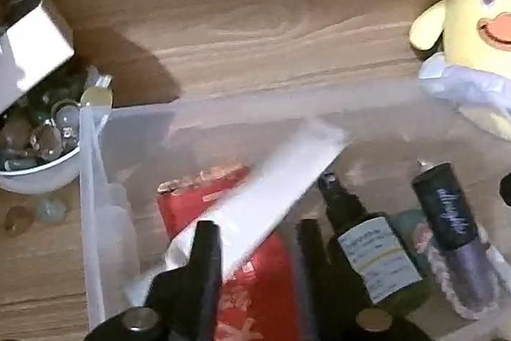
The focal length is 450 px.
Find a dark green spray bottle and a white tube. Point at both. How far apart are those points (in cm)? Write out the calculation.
Dark green spray bottle: pixel (372, 247), depth ~ 21.3 cm
White tube: pixel (259, 203), depth ~ 22.4 cm
Difference in the image plane ~ 6.1 cm
Depth difference = 22.4 - 21.3 = 1.1 cm
Straight-line distance = sqrt(difference in the image plane**2 + depth difference**2) = sqrt(6.1**2 + 1.1**2) = 6.2 cm
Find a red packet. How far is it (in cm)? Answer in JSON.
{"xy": [251, 306], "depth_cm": 18.9}
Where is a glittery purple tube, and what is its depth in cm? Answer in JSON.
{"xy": [458, 240], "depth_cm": 21.9}
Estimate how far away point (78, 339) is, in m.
0.200
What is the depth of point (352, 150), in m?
0.299
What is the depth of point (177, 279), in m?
0.095
